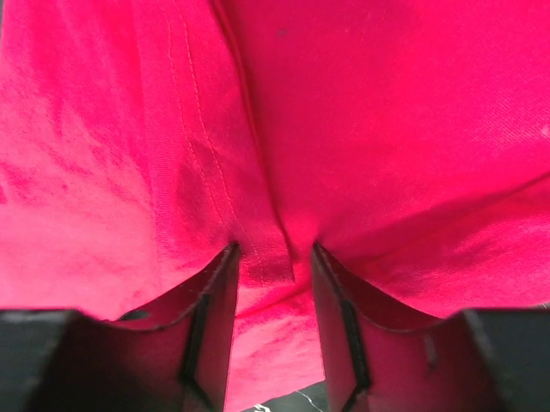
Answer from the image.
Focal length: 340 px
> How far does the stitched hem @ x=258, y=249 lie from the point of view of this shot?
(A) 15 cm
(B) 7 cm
A
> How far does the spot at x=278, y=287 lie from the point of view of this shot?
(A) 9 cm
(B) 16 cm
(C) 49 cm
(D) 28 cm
B
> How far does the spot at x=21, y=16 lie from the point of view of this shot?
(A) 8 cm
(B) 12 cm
B
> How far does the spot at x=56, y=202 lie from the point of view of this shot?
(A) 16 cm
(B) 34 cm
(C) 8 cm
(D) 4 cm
A
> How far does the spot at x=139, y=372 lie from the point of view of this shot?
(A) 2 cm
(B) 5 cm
B
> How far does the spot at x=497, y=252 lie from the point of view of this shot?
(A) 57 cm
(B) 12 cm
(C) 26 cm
B
